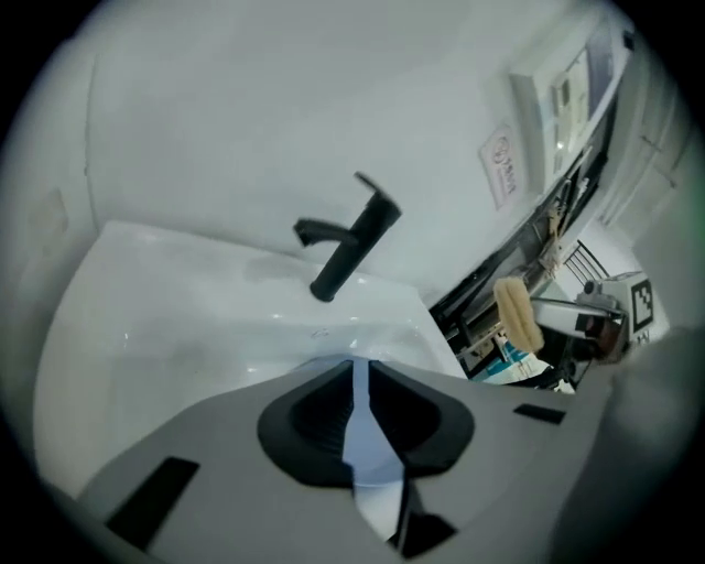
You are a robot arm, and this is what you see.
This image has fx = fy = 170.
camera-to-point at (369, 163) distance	8.4 inches
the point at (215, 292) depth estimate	6.6 inches
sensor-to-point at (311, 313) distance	9.6 inches
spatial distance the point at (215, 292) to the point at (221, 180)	5.6 inches
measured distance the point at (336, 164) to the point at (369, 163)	2.0 inches
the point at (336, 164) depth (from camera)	7.9 inches
